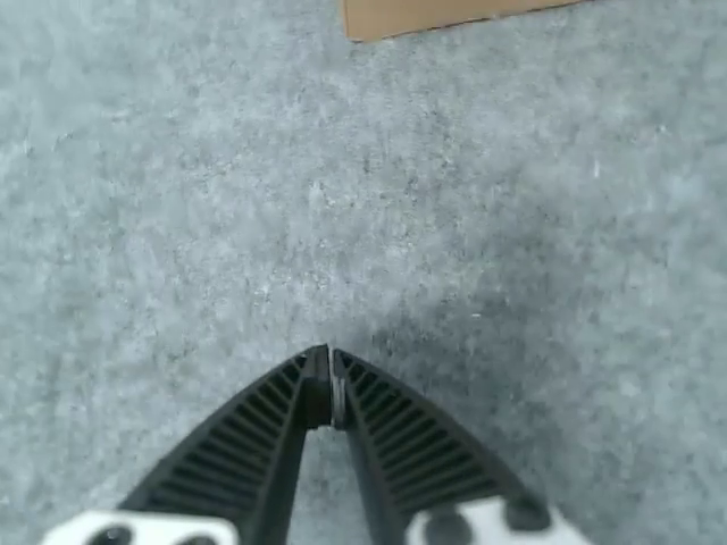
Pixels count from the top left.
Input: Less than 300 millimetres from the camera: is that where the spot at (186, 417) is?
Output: Yes
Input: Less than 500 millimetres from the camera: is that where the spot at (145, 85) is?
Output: Yes
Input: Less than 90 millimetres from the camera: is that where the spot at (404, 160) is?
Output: No
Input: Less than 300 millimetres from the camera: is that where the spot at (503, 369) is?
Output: Yes
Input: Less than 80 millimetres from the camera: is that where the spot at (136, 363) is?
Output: No
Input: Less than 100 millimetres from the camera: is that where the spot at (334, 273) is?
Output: No
